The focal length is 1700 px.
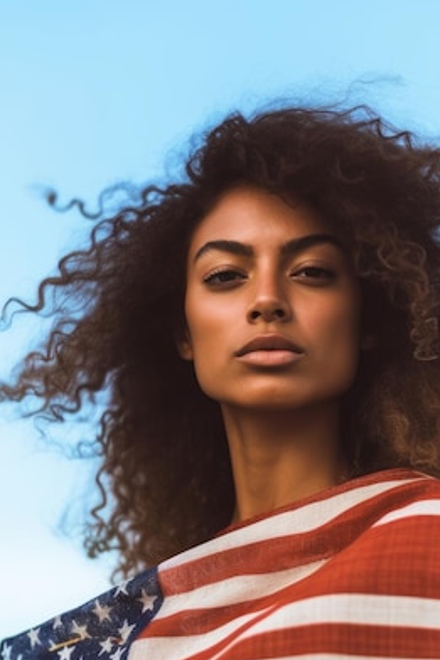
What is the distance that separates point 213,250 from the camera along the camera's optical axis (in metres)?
3.49

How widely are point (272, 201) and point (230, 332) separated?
318mm

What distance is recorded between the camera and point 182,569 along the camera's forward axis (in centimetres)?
334

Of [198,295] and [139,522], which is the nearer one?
[198,295]

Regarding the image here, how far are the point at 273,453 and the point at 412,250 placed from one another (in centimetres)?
50

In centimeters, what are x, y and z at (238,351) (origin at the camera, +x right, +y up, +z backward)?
(4, -4, -333)

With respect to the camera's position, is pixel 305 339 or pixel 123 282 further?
pixel 123 282

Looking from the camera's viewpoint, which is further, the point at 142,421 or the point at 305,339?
the point at 142,421

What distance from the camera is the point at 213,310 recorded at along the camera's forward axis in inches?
135

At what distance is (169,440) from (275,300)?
0.89 meters

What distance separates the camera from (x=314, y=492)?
3.42 m

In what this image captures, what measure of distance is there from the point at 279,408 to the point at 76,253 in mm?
903

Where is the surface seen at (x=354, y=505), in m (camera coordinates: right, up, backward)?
(0.25, -0.33, -3.14)

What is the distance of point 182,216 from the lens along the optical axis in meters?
3.77

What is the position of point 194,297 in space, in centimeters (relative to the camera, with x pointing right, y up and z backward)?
(-5, 7, -351)

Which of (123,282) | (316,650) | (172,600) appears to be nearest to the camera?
(316,650)

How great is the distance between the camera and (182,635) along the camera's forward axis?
10.6 ft

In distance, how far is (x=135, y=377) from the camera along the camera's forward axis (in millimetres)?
4029

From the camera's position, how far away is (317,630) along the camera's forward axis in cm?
284

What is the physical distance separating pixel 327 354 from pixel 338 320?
75 mm

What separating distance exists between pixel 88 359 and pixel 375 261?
89 cm

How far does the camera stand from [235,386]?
3352 millimetres

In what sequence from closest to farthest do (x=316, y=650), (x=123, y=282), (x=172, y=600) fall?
(x=316, y=650), (x=172, y=600), (x=123, y=282)
